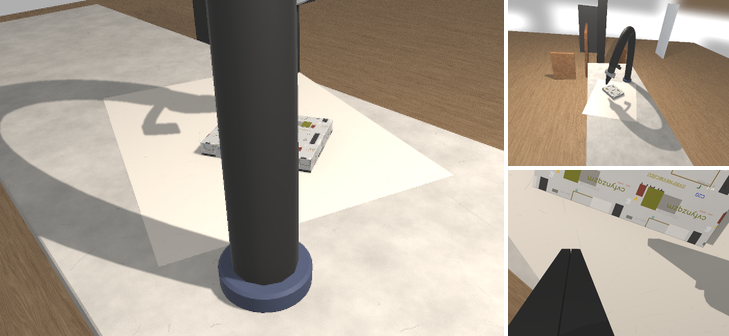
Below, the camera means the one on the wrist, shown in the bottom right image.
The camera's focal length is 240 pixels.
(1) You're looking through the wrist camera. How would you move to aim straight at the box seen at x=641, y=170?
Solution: 2.1 in right, 1.7 in up
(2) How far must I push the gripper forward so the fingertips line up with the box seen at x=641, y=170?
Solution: around 2.1 in
